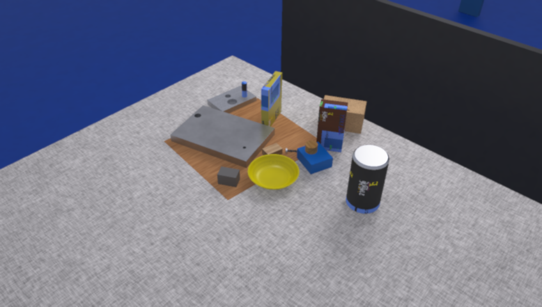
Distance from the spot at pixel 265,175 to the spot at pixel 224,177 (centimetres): 8.7
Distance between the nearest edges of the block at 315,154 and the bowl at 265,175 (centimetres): 2.3
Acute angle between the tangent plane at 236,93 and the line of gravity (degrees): 90
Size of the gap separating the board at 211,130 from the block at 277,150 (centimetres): 0.8
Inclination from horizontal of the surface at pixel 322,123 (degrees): 90
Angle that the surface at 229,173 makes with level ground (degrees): 1
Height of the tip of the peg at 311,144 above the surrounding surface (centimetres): 1.7
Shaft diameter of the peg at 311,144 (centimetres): 2.6
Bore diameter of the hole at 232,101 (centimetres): 2.5
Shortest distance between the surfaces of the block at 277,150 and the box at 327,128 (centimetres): 7.6
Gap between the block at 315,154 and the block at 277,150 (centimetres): 3.3
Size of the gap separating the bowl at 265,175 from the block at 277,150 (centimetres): 0.9
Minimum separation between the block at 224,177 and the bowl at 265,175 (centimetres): 1.6
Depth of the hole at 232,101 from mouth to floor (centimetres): 0.8
